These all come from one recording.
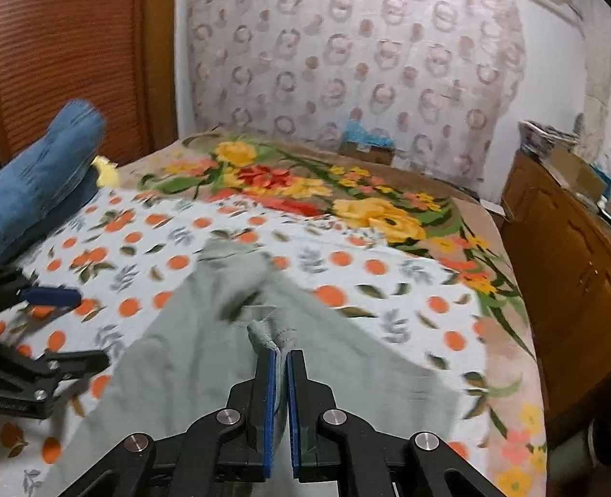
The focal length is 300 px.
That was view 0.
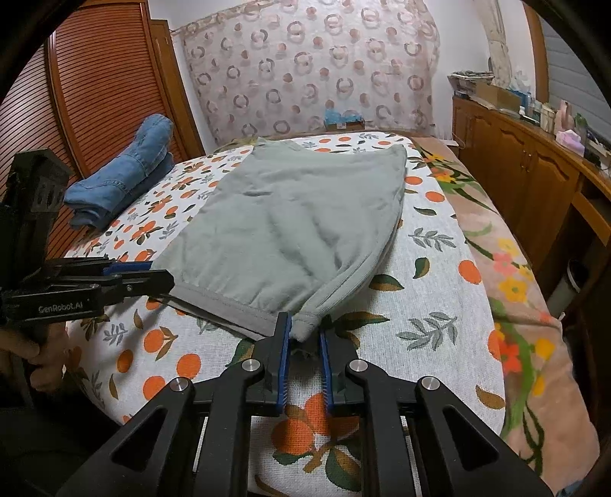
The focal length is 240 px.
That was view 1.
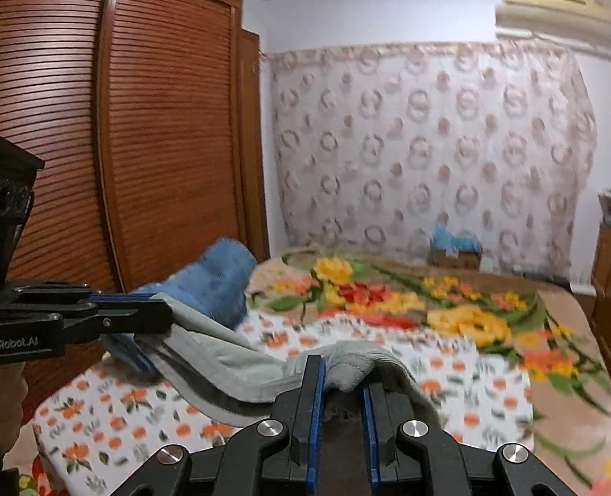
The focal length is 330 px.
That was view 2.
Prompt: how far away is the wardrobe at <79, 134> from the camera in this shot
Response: 777 mm

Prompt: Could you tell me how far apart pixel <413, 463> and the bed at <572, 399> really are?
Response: 903 mm

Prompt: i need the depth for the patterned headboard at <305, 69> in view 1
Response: 1497 mm

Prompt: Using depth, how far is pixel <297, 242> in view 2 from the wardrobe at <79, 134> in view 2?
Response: 1941 mm

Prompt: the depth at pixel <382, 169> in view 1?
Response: 238 mm

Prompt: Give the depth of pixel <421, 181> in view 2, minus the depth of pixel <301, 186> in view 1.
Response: 1802 mm

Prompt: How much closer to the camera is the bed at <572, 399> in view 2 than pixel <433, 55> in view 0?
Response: 851 mm

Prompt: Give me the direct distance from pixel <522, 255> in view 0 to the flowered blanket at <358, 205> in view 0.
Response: 1121 mm

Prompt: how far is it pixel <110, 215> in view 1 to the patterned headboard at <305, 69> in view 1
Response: 1940 mm

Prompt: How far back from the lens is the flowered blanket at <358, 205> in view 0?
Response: 962 mm

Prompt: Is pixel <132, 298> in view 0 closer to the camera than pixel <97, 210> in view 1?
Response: Yes

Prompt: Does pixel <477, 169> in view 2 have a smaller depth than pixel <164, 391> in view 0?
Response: No

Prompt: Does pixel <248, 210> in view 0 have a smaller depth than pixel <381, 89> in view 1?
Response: Yes

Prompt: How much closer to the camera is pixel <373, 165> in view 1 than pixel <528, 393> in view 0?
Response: 218 mm

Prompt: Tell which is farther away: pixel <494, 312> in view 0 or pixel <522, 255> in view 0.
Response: Pixel <522, 255> in view 0

